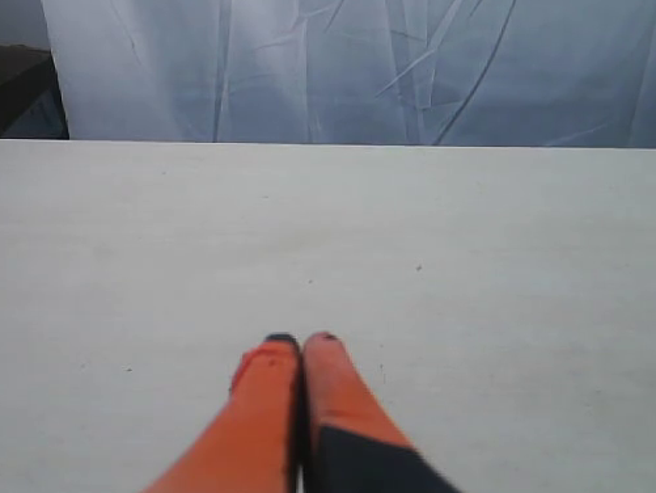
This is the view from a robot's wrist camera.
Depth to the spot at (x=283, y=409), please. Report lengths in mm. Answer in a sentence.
Relative to the camera, the spot at (x=283, y=409) sits at a depth of 90mm.
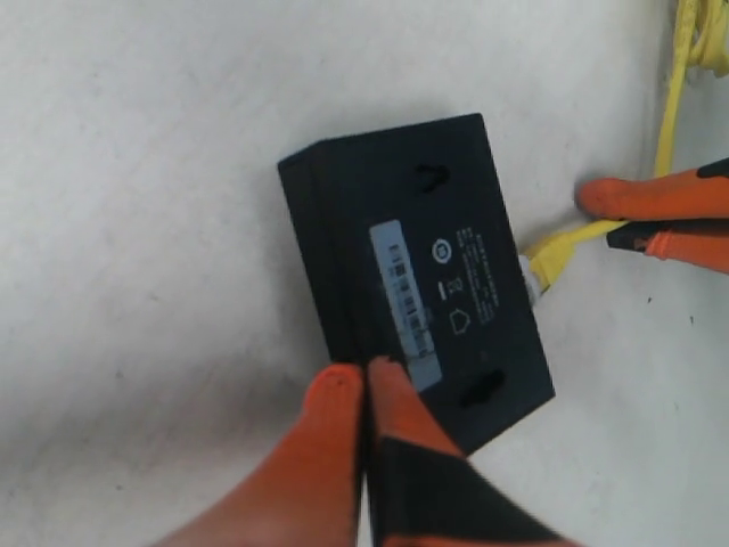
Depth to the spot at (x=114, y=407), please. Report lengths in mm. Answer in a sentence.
Relative to the camera, the spot at (x=114, y=407) sits at a depth of 109mm.
